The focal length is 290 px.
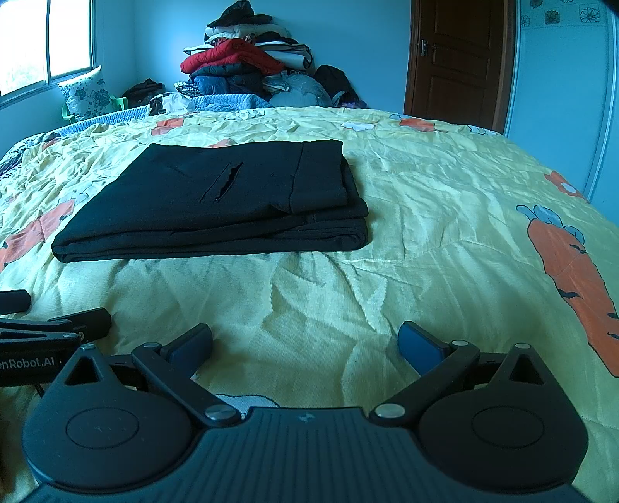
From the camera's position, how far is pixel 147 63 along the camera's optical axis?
6.626 feet

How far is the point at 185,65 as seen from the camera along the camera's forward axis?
1602 millimetres

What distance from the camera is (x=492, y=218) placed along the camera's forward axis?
237 millimetres

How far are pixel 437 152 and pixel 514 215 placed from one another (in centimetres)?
18.8

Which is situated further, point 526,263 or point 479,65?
point 479,65

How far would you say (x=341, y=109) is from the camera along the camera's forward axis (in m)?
0.632

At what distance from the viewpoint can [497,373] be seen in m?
0.065

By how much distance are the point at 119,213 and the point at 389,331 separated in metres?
0.223

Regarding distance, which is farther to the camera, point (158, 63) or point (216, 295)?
point (158, 63)

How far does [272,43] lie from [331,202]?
2023 mm

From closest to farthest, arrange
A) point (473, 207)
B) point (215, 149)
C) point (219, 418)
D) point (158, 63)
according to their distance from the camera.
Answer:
point (219, 418)
point (473, 207)
point (215, 149)
point (158, 63)

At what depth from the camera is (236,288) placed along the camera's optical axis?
6.93 inches

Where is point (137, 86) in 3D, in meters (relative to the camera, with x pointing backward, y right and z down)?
(-2.040, -1.634, -1.668)

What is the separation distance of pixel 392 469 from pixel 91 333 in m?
0.163

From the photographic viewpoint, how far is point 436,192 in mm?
278

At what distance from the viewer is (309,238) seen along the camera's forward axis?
0.207 metres

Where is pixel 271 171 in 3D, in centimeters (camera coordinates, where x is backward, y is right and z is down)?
(-25.6, -3.4, -8.2)

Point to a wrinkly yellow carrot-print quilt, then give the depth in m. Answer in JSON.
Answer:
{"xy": [445, 217], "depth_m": 0.240}
